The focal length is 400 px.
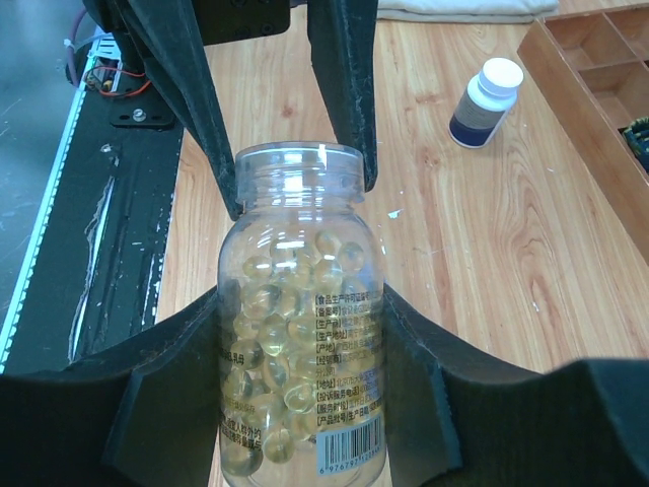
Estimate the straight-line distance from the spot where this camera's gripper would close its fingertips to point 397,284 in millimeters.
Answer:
238

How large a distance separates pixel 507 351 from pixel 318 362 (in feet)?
1.020

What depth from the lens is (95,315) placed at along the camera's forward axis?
0.347 m

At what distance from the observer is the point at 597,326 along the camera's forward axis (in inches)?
14.33

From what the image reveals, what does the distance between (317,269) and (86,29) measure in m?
0.561

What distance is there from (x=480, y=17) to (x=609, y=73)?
0.176 meters

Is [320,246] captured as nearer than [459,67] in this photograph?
Yes

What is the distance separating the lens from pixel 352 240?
10.6cm

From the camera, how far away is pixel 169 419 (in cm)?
8.2

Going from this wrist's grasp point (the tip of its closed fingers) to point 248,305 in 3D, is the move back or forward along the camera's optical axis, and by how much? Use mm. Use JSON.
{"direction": "back", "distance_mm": 47}

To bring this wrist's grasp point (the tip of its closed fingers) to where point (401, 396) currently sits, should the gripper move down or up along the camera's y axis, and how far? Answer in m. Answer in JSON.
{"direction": "down", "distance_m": 0.019}

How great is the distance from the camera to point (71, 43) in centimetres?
47.0

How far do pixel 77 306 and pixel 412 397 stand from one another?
0.354 m

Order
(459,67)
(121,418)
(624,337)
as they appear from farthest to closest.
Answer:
1. (459,67)
2. (624,337)
3. (121,418)

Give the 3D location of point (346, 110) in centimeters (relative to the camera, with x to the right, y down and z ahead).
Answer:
(0.8, -4.2, 12.5)

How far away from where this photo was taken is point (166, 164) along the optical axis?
16.36 inches

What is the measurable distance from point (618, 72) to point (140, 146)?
55.4 centimetres

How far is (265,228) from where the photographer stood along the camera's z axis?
0.346 feet

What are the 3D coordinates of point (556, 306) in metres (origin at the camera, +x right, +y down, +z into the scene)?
(0.222, 0.062, 0.370)

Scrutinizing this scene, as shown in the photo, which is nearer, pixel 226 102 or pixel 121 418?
pixel 121 418

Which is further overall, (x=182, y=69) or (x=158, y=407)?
(x=182, y=69)

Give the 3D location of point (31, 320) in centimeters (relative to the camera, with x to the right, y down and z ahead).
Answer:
(-25.3, 6.9, 34.1)

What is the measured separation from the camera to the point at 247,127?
1.452 feet

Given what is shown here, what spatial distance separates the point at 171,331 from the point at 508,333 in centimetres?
34.0

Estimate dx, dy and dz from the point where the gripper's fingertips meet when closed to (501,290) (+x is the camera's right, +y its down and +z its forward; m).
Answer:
(0.178, 0.028, 0.225)

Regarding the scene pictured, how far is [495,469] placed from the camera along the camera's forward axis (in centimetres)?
5.4

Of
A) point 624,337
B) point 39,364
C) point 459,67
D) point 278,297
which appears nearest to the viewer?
point 278,297
